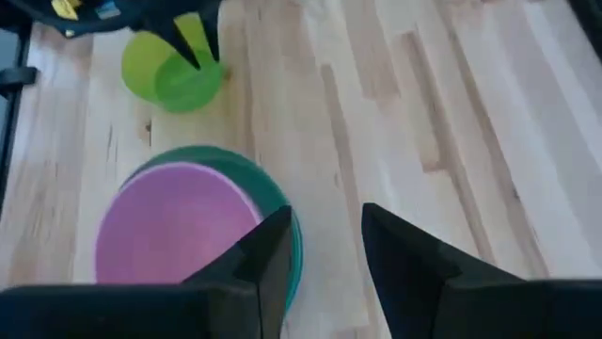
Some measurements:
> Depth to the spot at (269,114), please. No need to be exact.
15 inches
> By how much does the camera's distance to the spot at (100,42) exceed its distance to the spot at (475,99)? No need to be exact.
3 inches
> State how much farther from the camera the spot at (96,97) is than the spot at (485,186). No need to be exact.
3 inches
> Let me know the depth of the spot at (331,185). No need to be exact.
13 inches
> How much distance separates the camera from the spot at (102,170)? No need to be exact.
14 inches
